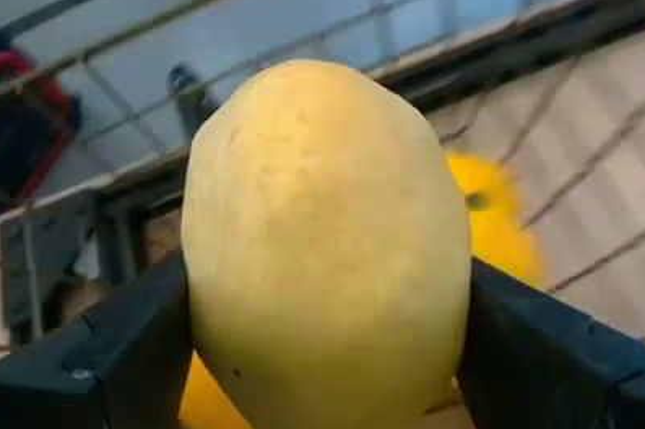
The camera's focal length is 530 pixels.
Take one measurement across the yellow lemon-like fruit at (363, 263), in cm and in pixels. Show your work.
Physical size ≈ 5.0 cm
Endpoints: (186, 263), (470, 263)
Apparent size = 470 - 186 = 284 px
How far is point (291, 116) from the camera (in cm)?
9.0
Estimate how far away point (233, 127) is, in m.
0.095
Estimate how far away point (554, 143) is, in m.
0.254
